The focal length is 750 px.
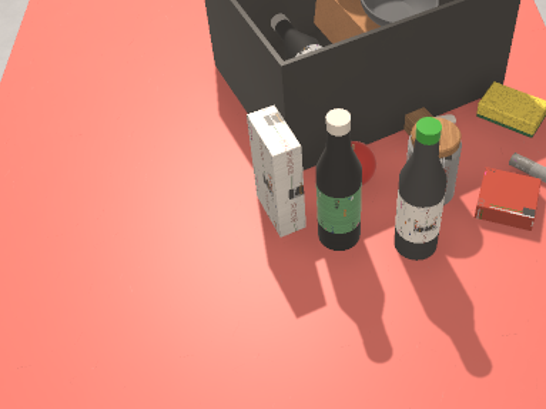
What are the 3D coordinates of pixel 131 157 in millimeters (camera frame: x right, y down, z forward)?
(-222, -75, 1186)

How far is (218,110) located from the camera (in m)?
1.241

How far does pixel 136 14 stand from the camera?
4.677ft

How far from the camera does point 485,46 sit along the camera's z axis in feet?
3.698

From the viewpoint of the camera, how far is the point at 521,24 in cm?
133.3

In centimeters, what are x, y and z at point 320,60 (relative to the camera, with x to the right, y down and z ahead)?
(6.3, -19.4, 99.2)

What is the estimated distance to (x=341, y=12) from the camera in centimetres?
117.2

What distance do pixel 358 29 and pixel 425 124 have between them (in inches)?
13.27

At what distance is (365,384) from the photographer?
92.1 cm

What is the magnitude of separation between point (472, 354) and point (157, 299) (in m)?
0.413

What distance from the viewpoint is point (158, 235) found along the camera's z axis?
1085 millimetres

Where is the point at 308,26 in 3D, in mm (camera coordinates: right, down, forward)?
(65, -324, 1338)

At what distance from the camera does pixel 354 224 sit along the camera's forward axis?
1.010m

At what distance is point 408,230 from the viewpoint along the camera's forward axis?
98.2 centimetres

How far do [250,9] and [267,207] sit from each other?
381 millimetres
